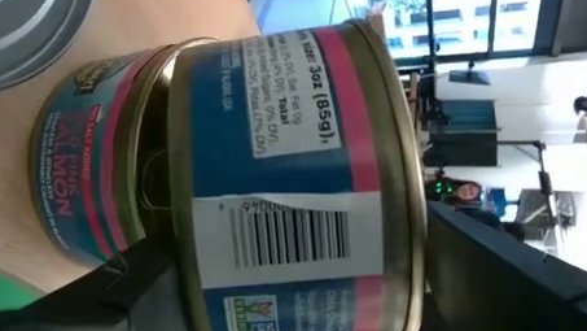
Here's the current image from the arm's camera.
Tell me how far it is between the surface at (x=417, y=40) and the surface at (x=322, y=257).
About 4.59 m.
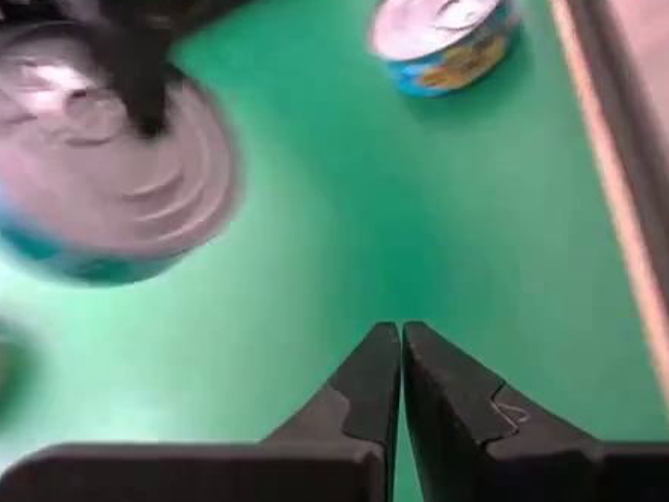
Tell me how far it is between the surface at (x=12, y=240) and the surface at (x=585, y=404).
About 0.20 m.
